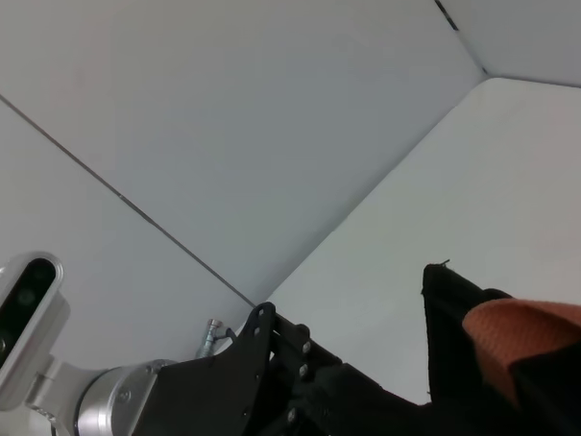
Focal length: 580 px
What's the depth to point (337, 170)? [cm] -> Looks like 74.3 cm.
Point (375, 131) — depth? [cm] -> I'd say 74.8 cm.
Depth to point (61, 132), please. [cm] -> It's roughly 61.0 cm from the lens.
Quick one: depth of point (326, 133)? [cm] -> It's about 72.3 cm away.
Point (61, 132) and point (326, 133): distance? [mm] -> About 305 mm.
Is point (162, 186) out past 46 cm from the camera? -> yes
